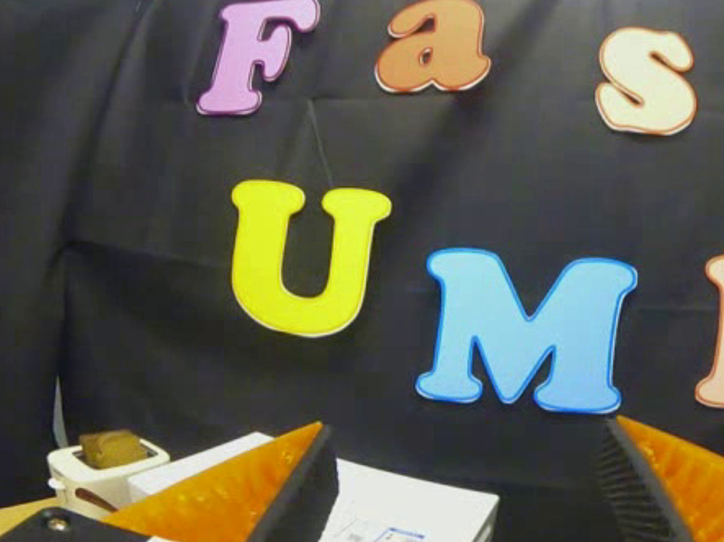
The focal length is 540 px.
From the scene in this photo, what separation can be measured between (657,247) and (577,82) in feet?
1.14

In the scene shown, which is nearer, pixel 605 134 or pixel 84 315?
pixel 605 134

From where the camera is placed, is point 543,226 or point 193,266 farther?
point 193,266

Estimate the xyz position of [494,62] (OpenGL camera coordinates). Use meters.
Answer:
(0.224, 0.415, -0.831)

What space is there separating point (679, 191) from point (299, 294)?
0.66 metres

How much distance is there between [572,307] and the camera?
72.8 centimetres

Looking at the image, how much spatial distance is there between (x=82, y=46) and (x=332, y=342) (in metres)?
1.02

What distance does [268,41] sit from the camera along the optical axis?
0.98m

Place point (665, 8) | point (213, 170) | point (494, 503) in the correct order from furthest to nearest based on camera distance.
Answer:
point (213, 170) → point (665, 8) → point (494, 503)

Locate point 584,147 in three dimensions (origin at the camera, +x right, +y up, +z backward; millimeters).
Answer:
(350, 220, -754)

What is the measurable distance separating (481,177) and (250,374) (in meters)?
0.57

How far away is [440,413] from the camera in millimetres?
789

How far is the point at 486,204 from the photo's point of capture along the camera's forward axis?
2.624 ft

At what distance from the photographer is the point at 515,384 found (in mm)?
744

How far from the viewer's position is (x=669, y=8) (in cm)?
73.0

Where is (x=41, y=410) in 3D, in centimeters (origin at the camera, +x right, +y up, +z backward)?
(-79.2, -40.0, -105.4)

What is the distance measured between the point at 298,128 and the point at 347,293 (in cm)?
37.0

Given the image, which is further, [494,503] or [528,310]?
[528,310]

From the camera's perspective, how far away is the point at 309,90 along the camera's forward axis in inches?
37.89

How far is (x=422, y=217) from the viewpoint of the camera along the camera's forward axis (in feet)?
2.74

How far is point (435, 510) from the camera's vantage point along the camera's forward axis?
563mm

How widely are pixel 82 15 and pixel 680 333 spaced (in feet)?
4.90

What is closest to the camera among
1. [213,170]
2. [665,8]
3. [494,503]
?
[494,503]
